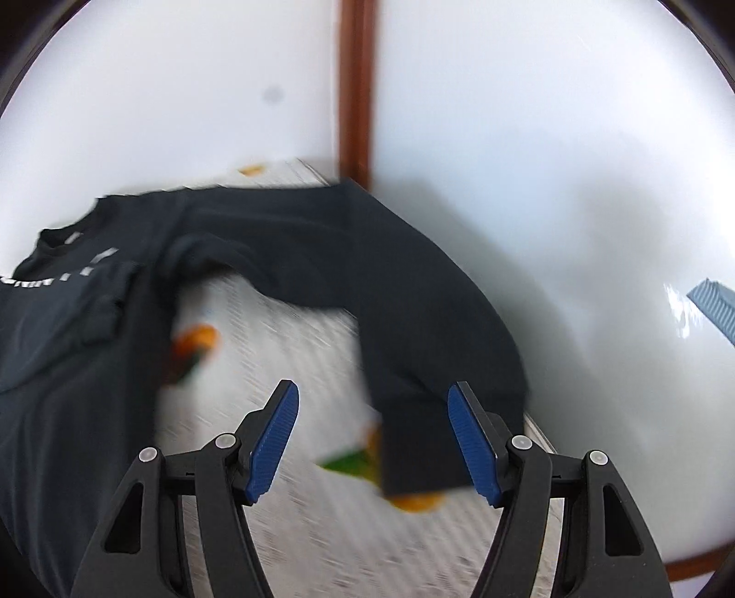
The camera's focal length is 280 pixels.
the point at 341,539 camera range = 114 mm
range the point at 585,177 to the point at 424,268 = 166 mm
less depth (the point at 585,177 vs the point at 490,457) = the point at 490,457
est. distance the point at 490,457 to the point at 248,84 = 529 mm
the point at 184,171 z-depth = 363 mm
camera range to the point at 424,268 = 219 mm
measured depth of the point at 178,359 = 178 mm
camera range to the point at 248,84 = 316 mm
